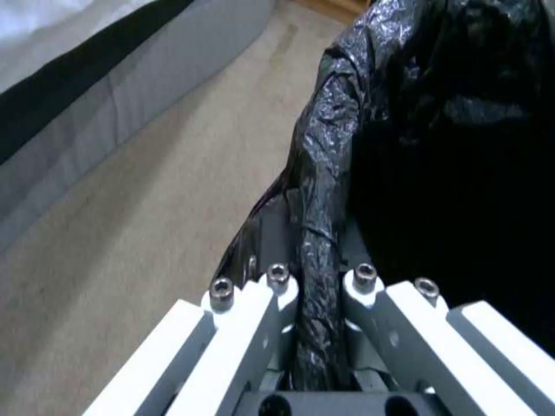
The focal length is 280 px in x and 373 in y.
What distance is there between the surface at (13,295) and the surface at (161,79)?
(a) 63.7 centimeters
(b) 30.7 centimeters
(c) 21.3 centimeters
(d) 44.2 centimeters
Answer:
d
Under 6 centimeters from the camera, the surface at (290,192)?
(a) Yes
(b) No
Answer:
b
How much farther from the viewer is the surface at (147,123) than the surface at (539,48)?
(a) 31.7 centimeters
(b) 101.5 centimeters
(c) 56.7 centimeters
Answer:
c
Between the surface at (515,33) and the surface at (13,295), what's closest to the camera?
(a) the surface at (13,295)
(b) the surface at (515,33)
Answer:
b
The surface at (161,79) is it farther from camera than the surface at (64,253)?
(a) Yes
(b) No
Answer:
a
